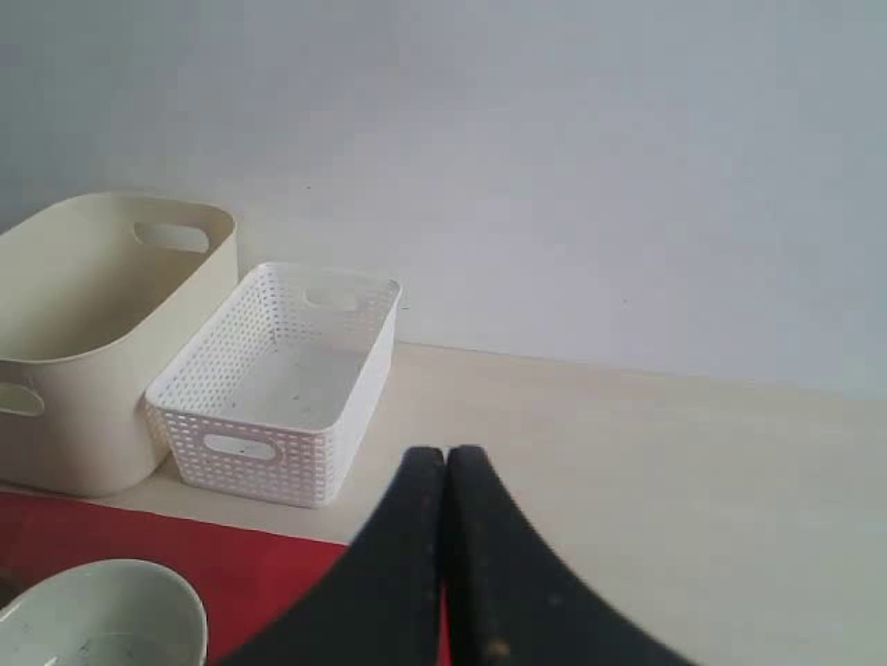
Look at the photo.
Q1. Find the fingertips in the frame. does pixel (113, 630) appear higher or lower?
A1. In the frame, pixel (113, 630) appears lower than the fingertips.

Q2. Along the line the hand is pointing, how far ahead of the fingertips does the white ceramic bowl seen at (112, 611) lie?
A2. About 232 mm, forward only.

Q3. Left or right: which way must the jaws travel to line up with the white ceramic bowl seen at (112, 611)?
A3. Looks like left.

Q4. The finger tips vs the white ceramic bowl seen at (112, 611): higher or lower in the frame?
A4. In the frame, the finger tips appear higher than the white ceramic bowl seen at (112, 611).

